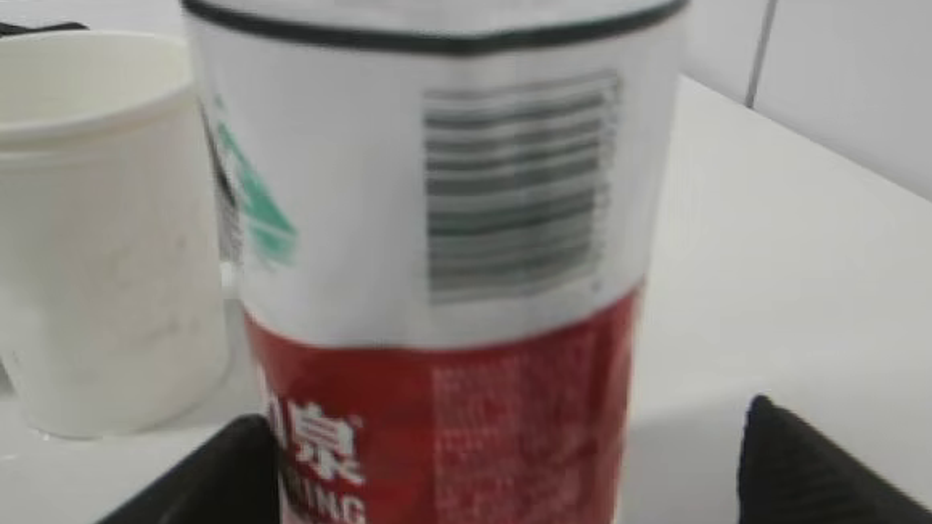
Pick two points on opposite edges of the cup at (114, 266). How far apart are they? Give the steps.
True span ≈ 11.7 cm
Edge pixels: (114, 32), (114, 433)
Span in pixels = 433 - 32 = 401 px
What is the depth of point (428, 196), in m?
0.089
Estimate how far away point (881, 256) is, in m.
0.308
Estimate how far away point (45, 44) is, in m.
0.231
